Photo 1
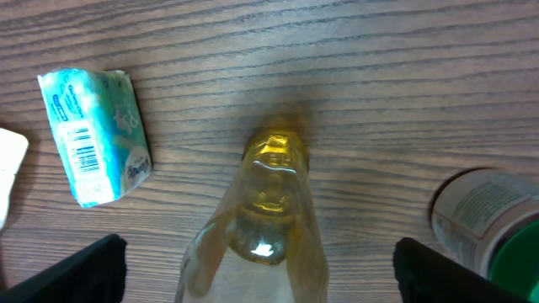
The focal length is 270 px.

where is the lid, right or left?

Right.

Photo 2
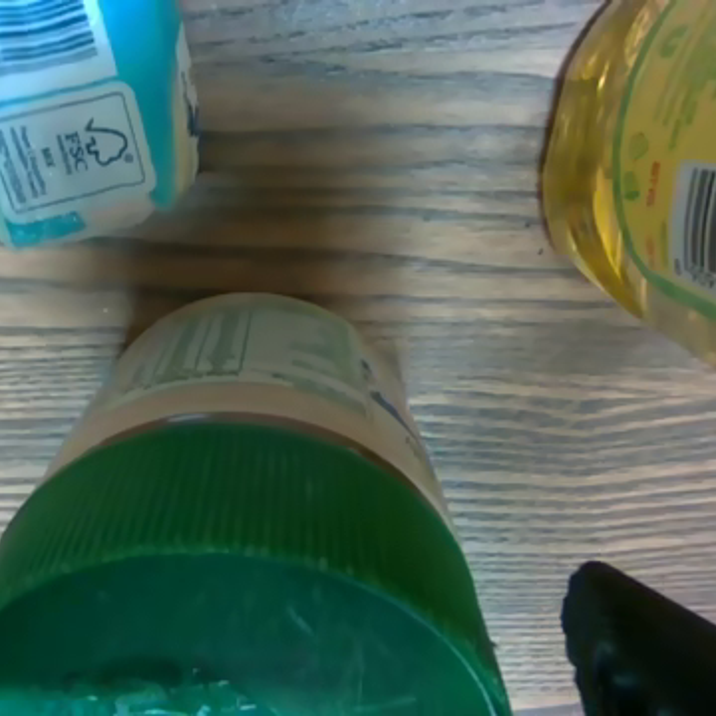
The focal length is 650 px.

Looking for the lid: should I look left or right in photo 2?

Left.

